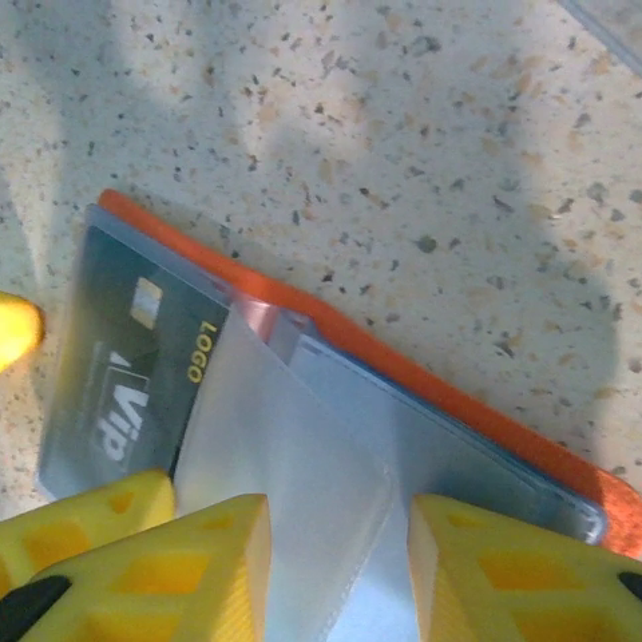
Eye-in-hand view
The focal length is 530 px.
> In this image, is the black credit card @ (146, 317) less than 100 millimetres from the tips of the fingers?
Yes.
